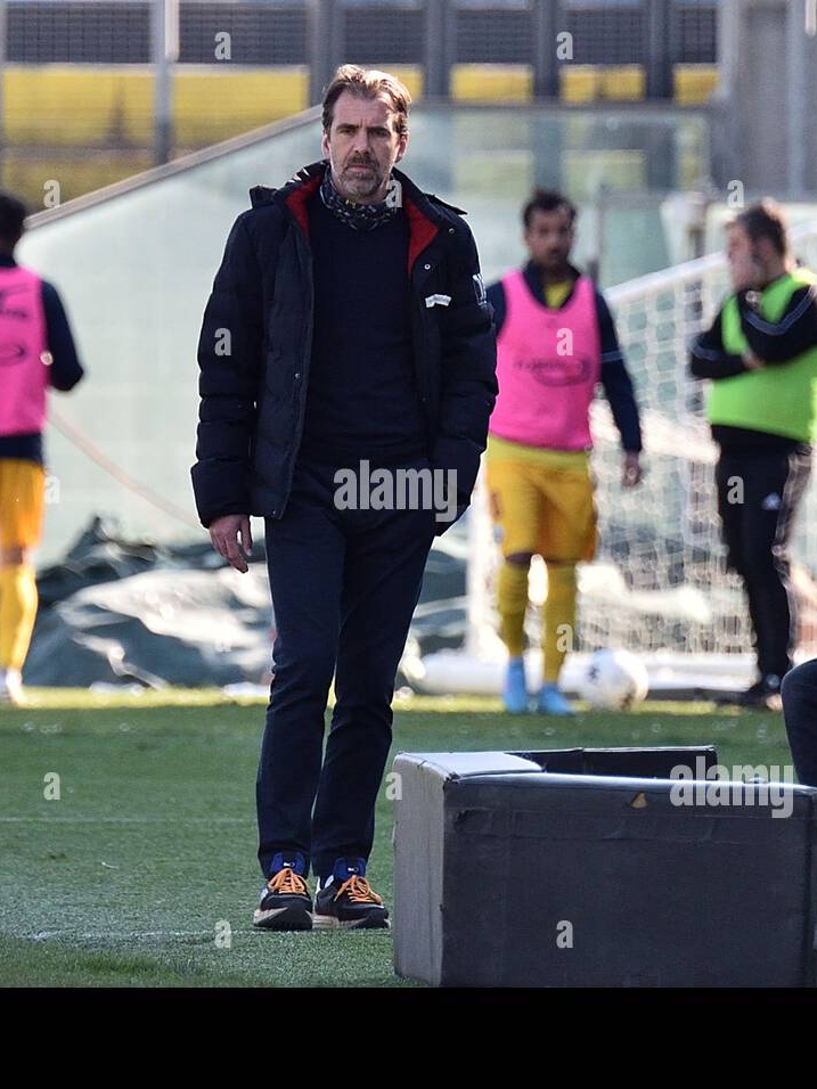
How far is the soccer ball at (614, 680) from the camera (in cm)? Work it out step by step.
Edges: (580, 682), (649, 682)
Physical size ≈ 31.9 cm
Size in the image = 649 - 580 = 69 px
Focal length ≈ 2800 px
Distance from the camera = focal length * physical size / size in the image = 2800 * 31.9 / 69 = 1294.5 cm
